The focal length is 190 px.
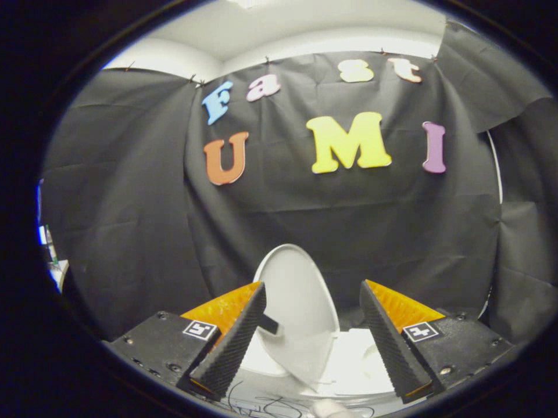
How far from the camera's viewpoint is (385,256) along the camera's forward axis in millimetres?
842

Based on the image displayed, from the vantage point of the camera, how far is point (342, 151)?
2.760 ft

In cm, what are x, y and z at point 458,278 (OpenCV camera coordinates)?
(97.5, 46.2, 59.9)

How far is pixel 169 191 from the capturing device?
107.7 cm

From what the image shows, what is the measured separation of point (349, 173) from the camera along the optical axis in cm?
85.0

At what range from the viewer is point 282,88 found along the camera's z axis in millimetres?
904

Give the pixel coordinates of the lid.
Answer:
(298, 302)

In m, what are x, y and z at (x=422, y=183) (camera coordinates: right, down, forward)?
(0.693, -0.154, 0.716)

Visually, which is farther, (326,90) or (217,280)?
(217,280)

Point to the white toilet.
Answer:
(362, 363)

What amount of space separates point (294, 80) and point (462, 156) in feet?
3.509

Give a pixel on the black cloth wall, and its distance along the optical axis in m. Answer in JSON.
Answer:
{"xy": [347, 220], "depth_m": 0.892}

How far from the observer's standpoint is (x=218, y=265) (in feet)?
4.039

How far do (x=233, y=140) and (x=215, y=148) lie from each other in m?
0.150

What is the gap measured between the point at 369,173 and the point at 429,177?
0.325 meters

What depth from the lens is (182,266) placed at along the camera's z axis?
3.651 feet

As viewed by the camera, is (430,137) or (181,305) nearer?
(430,137)

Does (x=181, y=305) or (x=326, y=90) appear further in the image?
(x=181, y=305)

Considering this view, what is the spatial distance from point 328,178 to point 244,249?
0.692m

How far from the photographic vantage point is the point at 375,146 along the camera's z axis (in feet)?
2.541
